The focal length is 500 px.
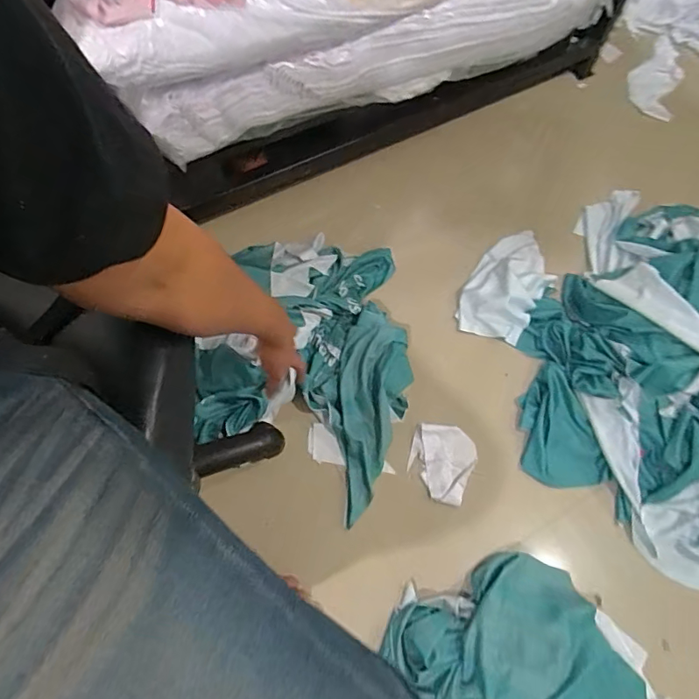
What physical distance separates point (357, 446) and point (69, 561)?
609 mm

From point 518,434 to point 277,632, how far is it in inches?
27.13

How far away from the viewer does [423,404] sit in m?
0.911

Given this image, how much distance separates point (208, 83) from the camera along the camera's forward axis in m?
0.785

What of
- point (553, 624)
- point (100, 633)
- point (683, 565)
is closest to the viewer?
point (100, 633)

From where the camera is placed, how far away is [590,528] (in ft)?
2.749

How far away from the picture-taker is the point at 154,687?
0.269 meters

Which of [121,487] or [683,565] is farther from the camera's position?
[683,565]

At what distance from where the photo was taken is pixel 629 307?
90.2 cm

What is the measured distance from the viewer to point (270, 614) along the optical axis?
0.312 meters

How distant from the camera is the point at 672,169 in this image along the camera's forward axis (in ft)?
4.093

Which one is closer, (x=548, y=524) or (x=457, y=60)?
(x=548, y=524)

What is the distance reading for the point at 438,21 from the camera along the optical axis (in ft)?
2.901

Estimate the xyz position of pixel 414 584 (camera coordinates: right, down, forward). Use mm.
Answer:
(102, 368, 784)

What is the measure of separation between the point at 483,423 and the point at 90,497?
28.39 inches

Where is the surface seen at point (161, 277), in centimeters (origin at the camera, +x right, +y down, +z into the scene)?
(-14.2, -5.4, 37.7)

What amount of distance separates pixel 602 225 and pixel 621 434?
44.9cm

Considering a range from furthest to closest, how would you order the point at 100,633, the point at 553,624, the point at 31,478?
the point at 553,624 > the point at 31,478 > the point at 100,633

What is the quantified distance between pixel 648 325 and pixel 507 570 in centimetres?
48.8

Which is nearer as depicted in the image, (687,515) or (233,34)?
(233,34)

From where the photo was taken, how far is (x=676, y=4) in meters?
1.306

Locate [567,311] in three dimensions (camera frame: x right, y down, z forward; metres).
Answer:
(0.424, -0.074, 0.974)

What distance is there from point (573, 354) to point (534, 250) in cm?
25.5
